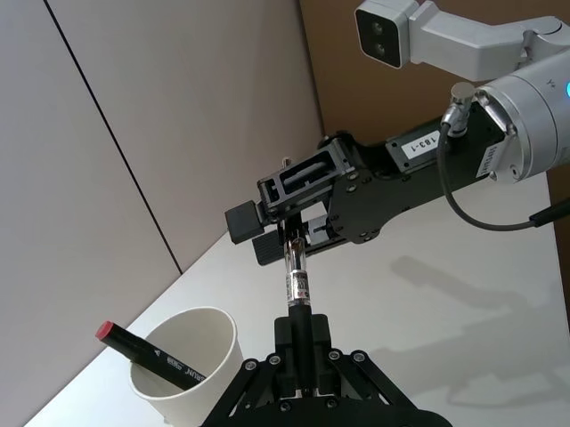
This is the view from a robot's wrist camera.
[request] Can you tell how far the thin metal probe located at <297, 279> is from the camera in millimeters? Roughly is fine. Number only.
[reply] 175
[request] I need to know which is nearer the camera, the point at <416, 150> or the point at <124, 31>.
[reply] point at <416, 150>
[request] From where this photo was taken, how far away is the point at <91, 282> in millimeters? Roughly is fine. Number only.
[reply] 456
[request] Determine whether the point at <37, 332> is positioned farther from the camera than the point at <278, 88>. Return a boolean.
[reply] False
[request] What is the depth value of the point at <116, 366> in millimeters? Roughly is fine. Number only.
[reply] 434
